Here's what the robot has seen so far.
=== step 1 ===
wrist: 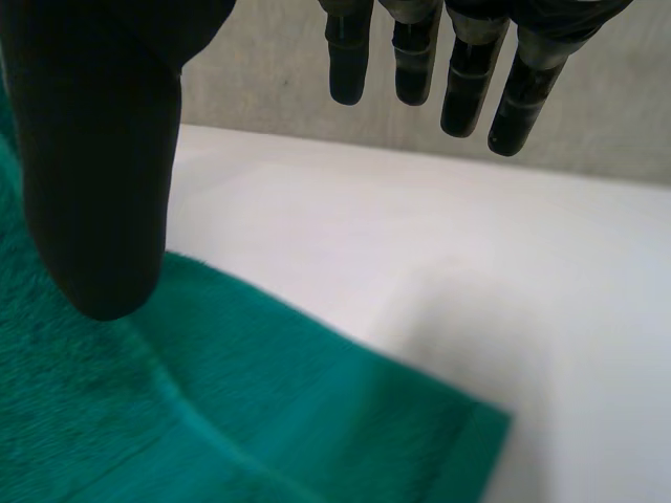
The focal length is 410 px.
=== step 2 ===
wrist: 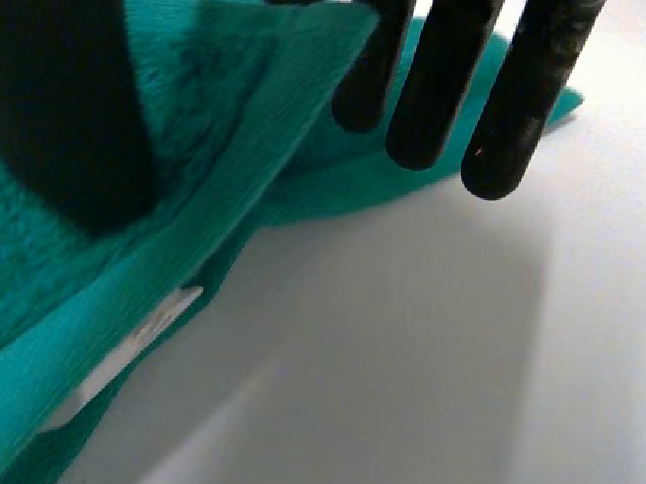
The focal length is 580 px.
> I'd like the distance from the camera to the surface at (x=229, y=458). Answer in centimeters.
12.8 cm
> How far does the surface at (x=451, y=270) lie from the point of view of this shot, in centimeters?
17.7 cm
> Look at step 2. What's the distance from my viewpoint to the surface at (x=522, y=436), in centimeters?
14.1 cm
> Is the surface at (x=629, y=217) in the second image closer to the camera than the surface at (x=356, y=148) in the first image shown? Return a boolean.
true
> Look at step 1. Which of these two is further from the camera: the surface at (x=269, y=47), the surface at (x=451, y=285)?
the surface at (x=269, y=47)
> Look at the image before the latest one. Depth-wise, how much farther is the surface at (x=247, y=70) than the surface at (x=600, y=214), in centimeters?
31.9 cm
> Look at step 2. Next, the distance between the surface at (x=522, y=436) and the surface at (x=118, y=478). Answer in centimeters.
9.3 cm
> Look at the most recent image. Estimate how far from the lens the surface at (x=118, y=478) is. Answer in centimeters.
12.1 cm
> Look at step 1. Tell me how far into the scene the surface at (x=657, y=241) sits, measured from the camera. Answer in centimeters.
41.0 cm
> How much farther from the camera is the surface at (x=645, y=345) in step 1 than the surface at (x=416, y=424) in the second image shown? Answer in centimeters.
13.1 cm
